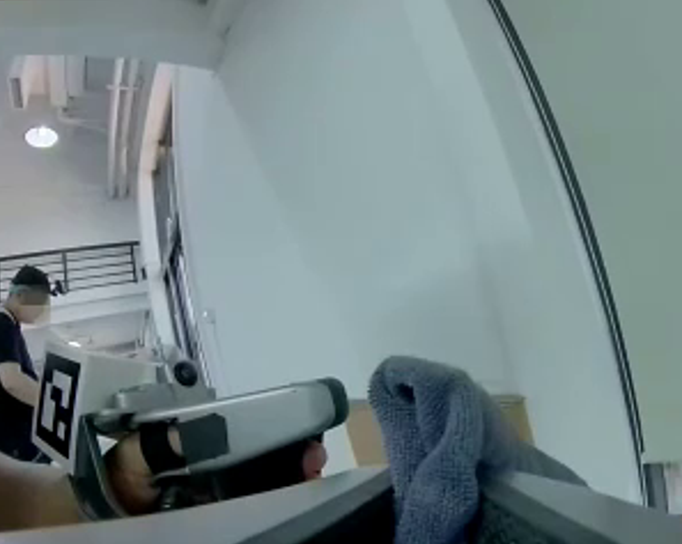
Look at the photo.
How long would a straight line from the surface at (207,246) to the cloth at pixel (428,444) be (cm)? Round it.

218 centimetres

Is the cloth at pixel (428,444) in excess of 4 centimetres from the lens? Answer yes or no.

yes

Report the depth value at the surface at (646,285). Give it in cm. Round it.

47 centimetres

